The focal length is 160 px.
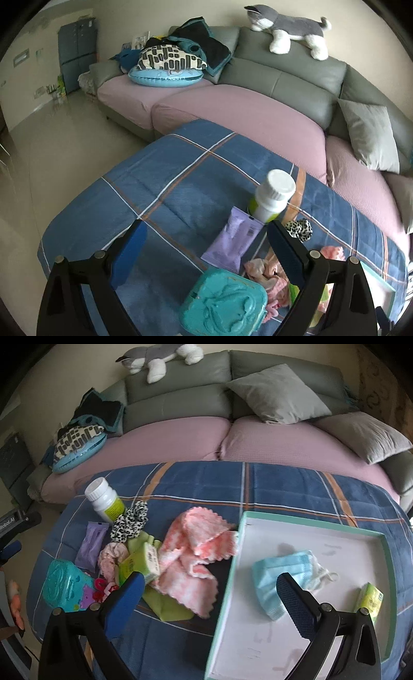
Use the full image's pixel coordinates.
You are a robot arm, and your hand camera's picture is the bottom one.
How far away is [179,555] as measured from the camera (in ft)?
0.659

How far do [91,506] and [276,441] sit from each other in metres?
0.580

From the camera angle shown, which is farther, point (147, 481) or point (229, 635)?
point (147, 481)

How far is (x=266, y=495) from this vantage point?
0.916 ft

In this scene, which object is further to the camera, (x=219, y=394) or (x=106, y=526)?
(x=219, y=394)

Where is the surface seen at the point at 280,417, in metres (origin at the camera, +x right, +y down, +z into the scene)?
(0.298, -0.455, 0.502)

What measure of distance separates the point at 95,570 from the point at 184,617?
7.40 inches

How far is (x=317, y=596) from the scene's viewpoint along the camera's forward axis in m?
0.160

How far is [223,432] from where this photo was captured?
0.612m

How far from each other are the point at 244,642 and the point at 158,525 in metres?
0.226

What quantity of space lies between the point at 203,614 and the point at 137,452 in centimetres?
58.6

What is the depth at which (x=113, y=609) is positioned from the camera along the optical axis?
63mm

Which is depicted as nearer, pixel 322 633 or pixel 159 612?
pixel 322 633

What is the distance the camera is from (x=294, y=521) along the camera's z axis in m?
0.212

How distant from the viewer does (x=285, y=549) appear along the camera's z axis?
8.26 inches

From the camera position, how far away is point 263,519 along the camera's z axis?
22.7 cm

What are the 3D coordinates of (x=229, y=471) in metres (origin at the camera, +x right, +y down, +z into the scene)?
(0.045, -0.122, 0.340)
